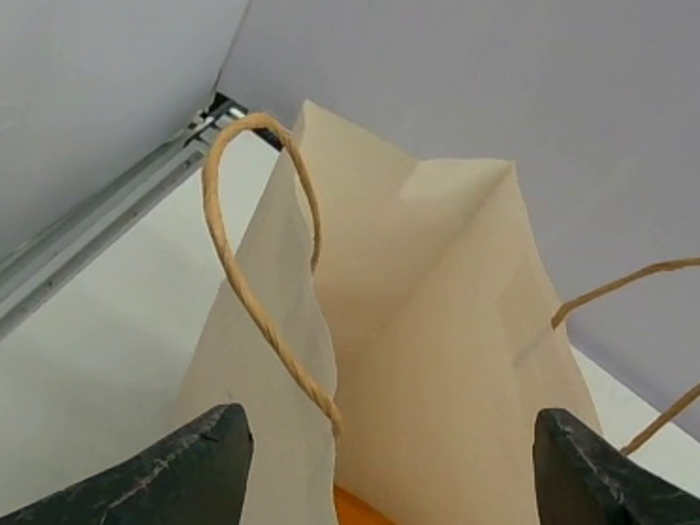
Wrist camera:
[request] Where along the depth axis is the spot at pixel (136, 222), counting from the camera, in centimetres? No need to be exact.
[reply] ~65 centimetres
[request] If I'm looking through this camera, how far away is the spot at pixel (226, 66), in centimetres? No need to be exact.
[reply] ~80 centimetres
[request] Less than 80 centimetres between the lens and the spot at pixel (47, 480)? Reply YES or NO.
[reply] YES
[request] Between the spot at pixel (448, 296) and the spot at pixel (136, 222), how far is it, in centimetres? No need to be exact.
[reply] ~34 centimetres
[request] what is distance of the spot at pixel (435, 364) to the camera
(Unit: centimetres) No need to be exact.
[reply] ~43 centimetres
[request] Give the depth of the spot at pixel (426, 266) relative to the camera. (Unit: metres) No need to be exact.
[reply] ~0.43 metres
